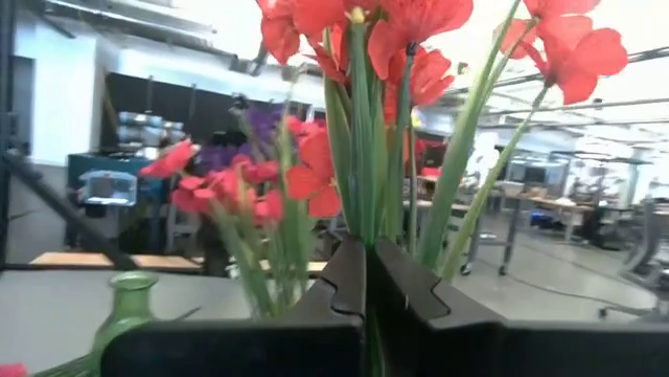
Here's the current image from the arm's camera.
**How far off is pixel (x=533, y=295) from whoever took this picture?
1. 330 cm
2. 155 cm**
1

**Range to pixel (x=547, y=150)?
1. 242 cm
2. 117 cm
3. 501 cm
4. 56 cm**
3

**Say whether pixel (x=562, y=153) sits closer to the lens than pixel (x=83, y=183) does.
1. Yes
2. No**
2

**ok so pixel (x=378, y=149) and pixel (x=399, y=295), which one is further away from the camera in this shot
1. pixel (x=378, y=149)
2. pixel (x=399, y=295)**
1

